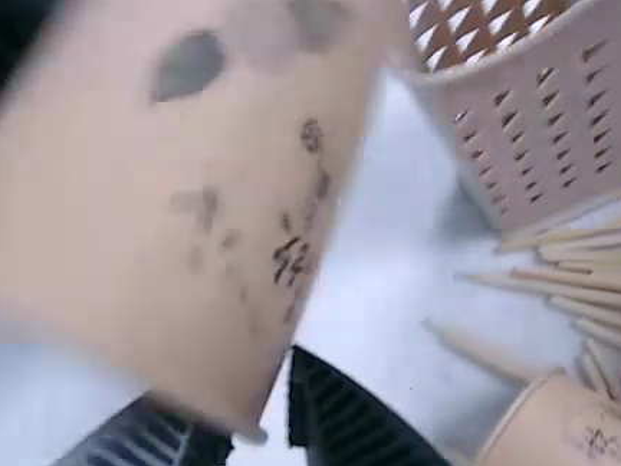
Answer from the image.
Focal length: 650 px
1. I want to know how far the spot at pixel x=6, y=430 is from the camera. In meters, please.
0.470 m.
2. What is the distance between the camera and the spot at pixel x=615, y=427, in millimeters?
251 mm.
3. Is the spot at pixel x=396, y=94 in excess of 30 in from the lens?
No.
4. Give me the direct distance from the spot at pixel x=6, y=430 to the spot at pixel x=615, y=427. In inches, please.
16.2 in.
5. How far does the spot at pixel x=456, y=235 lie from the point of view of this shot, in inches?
14.1 in.
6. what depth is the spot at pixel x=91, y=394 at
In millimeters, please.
442 mm.
